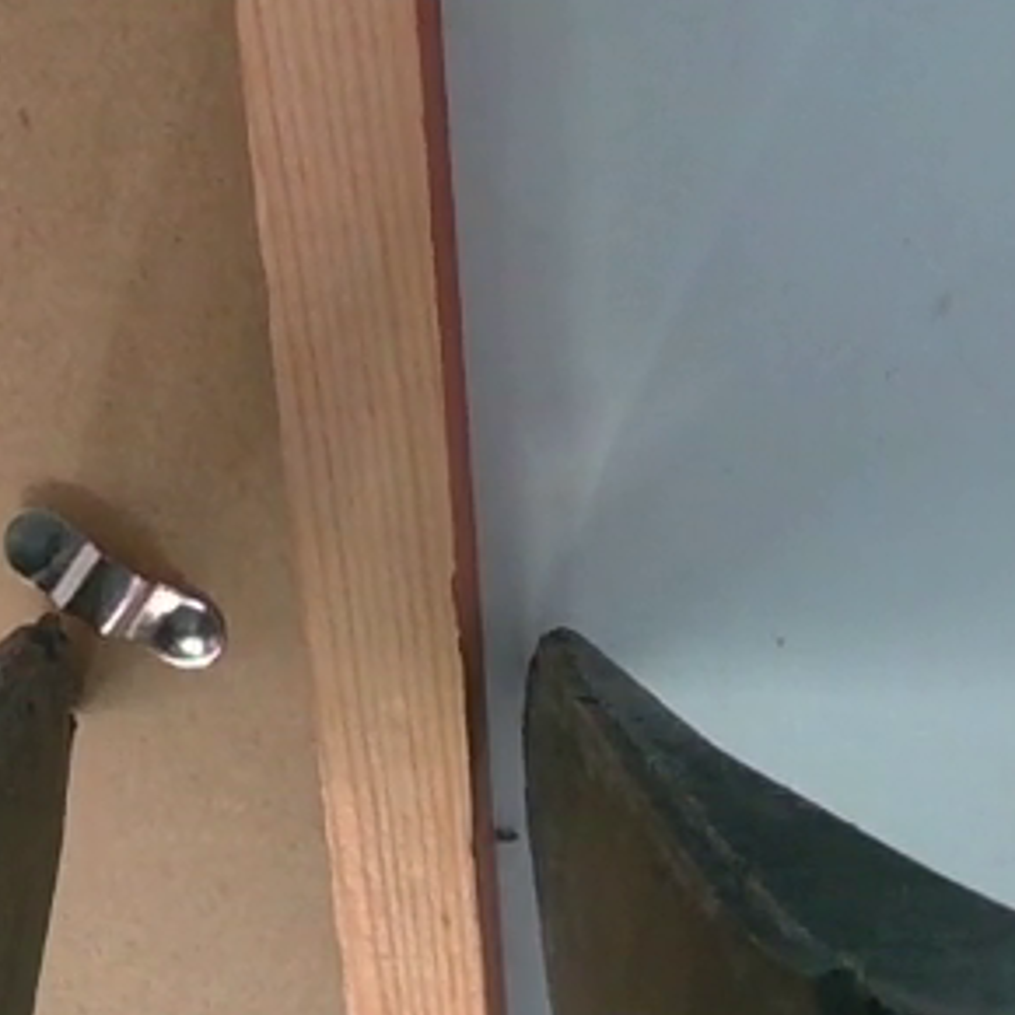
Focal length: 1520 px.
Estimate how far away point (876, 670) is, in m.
0.143
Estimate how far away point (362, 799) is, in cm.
14.3
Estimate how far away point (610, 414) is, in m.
0.139
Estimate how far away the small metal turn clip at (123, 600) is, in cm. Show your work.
Real size ≈ 2.5 cm
Opposite edges: (4, 533), (221, 655)
Size in pixels = √((221 - 4)² + (655 - 533)²) = 249 px
Distance = focal length · real size / size in pixels = 1520 · 2.5 / 249 = 15.3 cm
